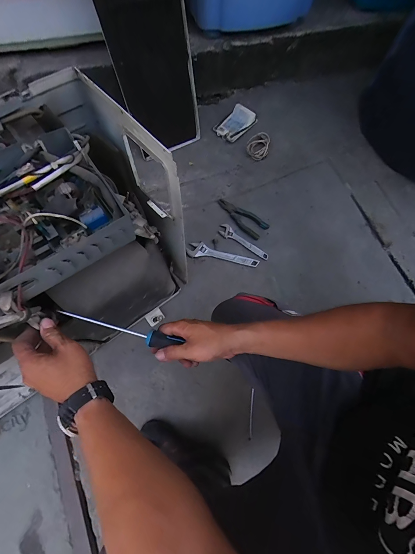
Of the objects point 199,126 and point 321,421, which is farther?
point 199,126

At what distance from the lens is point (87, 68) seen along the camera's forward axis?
2.925 feet

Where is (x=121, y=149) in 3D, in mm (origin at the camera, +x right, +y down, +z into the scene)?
(-154, -226, 466)

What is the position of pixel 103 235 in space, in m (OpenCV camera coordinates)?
(-0.138, -0.055, 0.349)

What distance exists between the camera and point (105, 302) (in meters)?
0.509

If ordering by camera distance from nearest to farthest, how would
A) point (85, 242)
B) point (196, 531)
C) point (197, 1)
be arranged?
1. point (196, 531)
2. point (85, 242)
3. point (197, 1)

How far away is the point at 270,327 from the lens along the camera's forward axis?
39.2 cm

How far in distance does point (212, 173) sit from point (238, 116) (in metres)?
0.274

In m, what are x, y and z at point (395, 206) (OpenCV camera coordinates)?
(0.621, -0.232, 0.866)

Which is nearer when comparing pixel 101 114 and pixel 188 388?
pixel 101 114

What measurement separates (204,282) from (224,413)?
1.289ft

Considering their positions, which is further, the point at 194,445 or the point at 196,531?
the point at 194,445

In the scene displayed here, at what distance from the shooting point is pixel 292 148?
996mm

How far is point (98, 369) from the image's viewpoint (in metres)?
0.761

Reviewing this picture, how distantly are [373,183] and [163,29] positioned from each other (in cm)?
82.5

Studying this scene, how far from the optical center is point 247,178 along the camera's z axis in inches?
38.69

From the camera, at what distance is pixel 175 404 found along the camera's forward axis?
29.44 inches

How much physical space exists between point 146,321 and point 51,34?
896 millimetres

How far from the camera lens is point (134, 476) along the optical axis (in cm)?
26.9

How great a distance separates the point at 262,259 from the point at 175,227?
0.431m

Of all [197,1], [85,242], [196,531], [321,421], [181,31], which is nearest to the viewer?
[196,531]

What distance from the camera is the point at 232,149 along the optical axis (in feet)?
3.363

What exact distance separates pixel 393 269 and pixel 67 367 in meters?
0.898
